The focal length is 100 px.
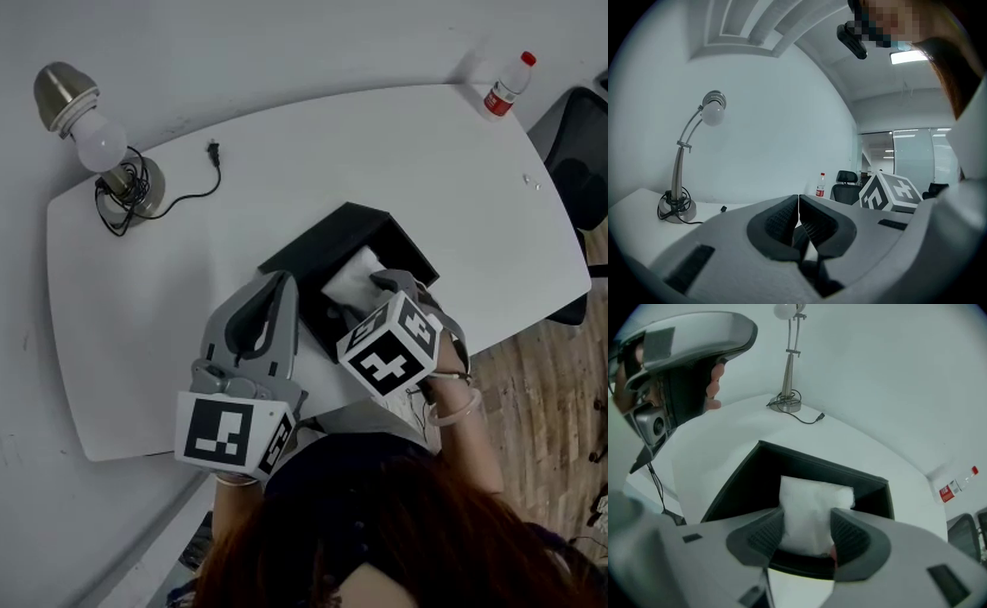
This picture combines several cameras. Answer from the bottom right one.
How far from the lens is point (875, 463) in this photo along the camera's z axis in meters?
0.27

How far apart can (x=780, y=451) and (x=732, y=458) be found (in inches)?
6.84

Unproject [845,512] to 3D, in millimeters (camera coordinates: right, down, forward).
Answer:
(46, 54, 83)

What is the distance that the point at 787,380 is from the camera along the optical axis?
0.36m

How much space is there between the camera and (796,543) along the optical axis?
8.6 cm

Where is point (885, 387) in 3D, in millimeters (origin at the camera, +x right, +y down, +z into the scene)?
(324, -262, 253)

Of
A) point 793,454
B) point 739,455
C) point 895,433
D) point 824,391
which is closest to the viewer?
point 793,454

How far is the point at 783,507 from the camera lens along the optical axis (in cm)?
10.2

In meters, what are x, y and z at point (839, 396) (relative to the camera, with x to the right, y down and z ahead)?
(0.189, -0.272, 0.396)

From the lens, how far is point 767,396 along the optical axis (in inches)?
21.72

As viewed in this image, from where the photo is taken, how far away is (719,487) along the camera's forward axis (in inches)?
6.96

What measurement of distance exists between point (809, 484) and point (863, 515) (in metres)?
0.06

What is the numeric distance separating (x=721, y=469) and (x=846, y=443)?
1.235ft

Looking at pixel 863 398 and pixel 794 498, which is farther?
pixel 863 398

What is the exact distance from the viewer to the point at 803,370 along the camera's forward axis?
1.405 ft

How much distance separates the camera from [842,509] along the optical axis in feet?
0.30

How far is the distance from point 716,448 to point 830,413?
0.50m

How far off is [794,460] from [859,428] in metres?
0.43

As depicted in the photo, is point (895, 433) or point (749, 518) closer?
point (749, 518)

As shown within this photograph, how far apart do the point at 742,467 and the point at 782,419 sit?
0.31 meters

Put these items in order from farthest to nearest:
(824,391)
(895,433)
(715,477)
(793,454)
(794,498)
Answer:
(824,391) > (895,433) > (715,477) > (793,454) > (794,498)

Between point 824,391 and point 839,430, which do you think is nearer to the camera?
point 839,430

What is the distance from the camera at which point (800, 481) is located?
0.365 ft
